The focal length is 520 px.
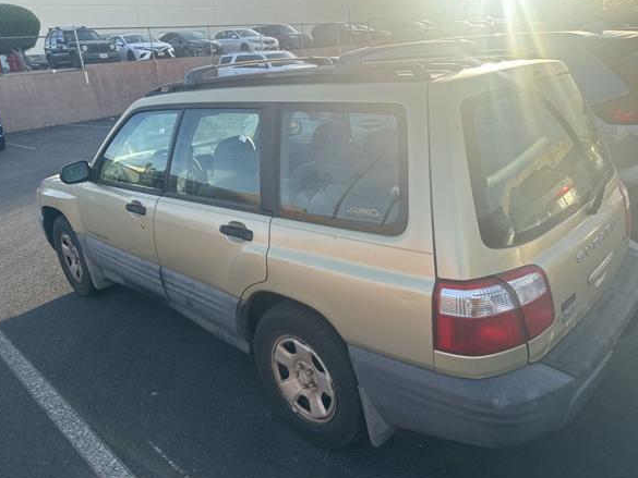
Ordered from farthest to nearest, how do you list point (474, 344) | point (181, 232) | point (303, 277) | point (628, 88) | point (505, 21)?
point (505, 21)
point (628, 88)
point (181, 232)
point (303, 277)
point (474, 344)

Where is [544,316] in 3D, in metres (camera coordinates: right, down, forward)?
(0.86, 0.30, 1.98)

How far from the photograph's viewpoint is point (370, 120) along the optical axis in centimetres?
213

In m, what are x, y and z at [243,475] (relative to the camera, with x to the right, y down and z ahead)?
(-0.36, 1.13, 2.50)

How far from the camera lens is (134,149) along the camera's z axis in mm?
3542

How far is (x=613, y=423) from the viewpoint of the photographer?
2616 mm

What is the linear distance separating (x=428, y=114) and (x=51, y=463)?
2499mm

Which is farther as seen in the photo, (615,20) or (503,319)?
(615,20)

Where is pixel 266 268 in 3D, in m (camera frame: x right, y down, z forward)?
(-0.25, 0.14, 2.45)

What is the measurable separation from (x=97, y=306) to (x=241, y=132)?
238cm

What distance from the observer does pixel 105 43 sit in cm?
2121

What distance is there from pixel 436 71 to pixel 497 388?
128cm

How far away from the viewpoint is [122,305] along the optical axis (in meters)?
4.33

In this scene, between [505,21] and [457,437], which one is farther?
[505,21]

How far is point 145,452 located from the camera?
2.70m

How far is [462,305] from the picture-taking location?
1854 millimetres

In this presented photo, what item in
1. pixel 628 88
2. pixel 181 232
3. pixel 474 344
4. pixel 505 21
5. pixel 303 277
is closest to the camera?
pixel 474 344

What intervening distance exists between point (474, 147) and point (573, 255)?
65 centimetres

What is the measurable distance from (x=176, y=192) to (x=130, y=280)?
98 centimetres

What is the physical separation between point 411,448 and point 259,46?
2684 centimetres

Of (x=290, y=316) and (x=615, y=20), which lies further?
(x=615, y=20)

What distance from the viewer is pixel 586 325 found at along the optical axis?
2280mm

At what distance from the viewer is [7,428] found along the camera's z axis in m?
2.94
